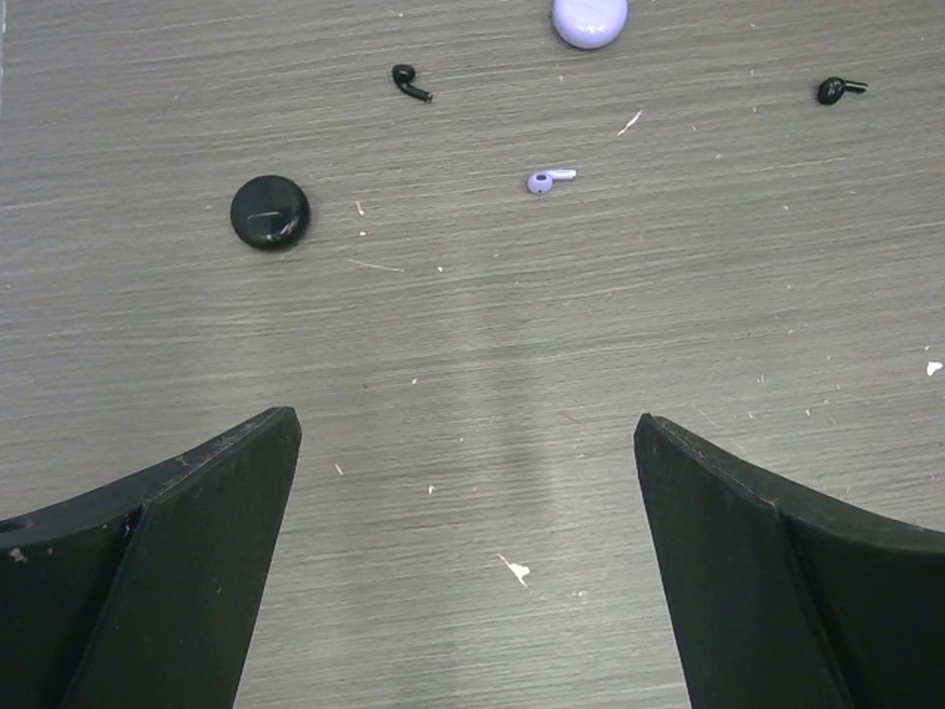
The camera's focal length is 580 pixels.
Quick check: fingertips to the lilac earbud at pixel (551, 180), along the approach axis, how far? 235 millimetres
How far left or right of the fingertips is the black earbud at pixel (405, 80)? 44 millimetres to the left
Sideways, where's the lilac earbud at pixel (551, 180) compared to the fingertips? 51 millimetres to the right
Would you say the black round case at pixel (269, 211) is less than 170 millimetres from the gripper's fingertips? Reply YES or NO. NO
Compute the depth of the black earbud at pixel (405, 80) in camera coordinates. 383 millimetres
